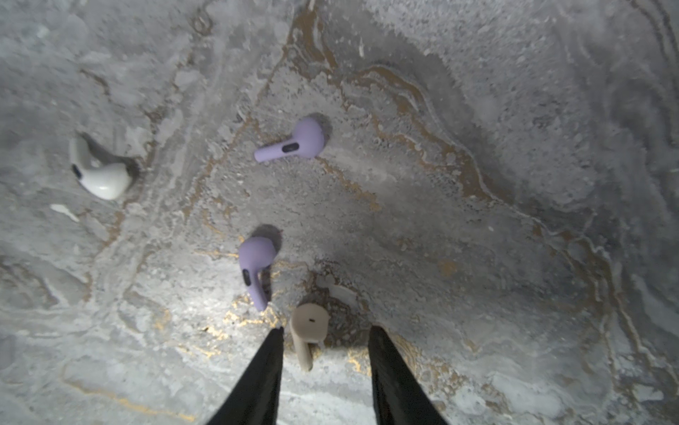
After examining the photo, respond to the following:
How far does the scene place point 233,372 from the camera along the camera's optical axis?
0.118 metres

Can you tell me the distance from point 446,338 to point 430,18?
0.479 ft

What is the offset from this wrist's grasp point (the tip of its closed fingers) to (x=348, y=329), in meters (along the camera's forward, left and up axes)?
(0.023, -0.012, -0.007)

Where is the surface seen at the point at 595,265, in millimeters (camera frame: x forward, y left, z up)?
(117, -134, -27)

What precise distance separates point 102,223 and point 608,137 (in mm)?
248

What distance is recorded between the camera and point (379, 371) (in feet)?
0.273

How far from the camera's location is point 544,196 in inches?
4.56

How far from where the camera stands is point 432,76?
113 mm

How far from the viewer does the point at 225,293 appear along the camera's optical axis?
0.116 m

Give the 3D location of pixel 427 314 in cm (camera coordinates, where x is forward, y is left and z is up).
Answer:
(11.8, -5.0, -5.0)

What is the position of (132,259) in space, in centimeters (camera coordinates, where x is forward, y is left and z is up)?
(11.5, 9.4, -2.4)

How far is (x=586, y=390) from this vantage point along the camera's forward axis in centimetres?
12.0

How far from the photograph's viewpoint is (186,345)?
4.62 inches

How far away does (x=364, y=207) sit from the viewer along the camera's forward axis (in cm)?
11.5

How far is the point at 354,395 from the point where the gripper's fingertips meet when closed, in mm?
48

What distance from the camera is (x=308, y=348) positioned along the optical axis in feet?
0.372

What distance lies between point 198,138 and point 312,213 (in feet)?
0.208

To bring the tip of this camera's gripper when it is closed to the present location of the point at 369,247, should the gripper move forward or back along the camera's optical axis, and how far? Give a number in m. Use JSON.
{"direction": "forward", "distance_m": 0.022}

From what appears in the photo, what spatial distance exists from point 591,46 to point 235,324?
0.699 ft

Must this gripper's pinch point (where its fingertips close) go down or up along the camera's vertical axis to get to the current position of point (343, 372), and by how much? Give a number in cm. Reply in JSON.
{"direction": "down", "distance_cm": 2.8}

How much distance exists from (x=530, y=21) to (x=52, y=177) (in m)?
0.239

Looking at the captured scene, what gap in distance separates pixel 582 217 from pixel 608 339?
5.9 cm
